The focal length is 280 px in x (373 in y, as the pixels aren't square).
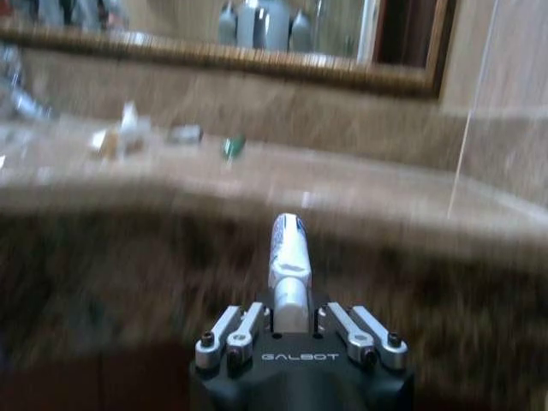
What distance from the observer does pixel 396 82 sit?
26.08 inches

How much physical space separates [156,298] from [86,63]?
2.023ft

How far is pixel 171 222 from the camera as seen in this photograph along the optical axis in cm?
40.0

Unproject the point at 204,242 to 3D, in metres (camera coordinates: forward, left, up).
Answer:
(0.412, 0.106, -0.034)

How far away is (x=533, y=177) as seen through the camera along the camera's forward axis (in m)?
0.461

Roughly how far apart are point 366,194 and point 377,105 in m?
0.350

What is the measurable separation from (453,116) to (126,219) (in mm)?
718

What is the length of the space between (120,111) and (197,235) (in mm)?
524

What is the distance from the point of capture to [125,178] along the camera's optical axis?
0.349m

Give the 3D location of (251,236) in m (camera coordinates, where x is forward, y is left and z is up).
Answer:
(0.401, 0.035, -0.027)

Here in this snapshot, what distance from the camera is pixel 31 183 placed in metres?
0.316

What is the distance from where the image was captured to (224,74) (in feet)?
2.350

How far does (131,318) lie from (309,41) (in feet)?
1.909

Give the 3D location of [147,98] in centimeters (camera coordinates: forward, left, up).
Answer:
(75.0, 34.7, 23.2)

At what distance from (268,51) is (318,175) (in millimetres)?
336

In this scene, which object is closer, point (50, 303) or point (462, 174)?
point (50, 303)

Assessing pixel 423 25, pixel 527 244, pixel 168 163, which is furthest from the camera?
pixel 423 25

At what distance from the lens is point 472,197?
1.634 feet

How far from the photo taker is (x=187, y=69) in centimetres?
72.5

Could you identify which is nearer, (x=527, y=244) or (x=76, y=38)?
(x=527, y=244)

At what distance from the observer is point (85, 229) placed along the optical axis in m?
0.368

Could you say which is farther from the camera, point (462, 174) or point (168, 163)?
point (462, 174)

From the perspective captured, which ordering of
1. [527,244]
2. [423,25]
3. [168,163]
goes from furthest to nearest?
1. [423,25]
2. [168,163]
3. [527,244]
